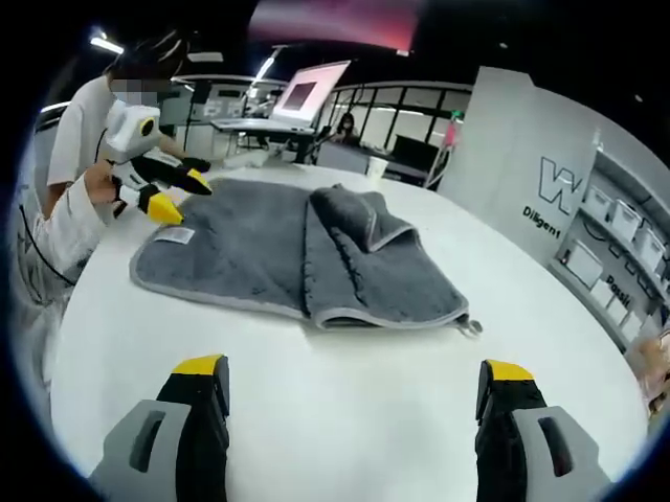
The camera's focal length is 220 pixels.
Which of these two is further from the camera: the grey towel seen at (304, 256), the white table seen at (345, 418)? The grey towel.
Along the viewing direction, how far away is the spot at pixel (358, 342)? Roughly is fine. 17 cm.
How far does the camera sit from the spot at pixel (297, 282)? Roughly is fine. 20 cm.
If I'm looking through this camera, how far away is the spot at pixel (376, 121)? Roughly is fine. 429 cm.
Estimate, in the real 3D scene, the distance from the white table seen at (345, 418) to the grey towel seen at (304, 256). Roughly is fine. 17 cm.
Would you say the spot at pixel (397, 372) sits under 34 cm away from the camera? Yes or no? Yes.
